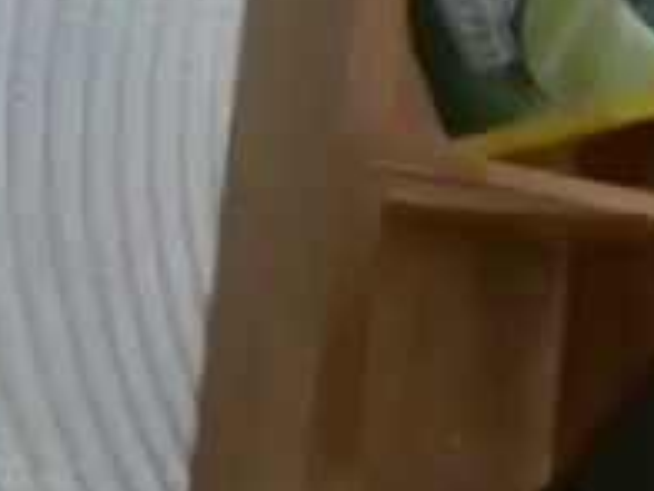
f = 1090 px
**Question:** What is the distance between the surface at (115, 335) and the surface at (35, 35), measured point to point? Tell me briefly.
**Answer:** Roughly 51 mm.

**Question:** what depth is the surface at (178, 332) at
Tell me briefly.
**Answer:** 201 mm.

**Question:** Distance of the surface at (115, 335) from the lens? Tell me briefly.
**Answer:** The surface at (115, 335) sits about 197 mm away.

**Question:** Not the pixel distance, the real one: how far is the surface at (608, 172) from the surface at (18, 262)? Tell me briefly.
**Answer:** ~102 mm

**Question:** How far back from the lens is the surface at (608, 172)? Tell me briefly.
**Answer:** 201 mm or so.

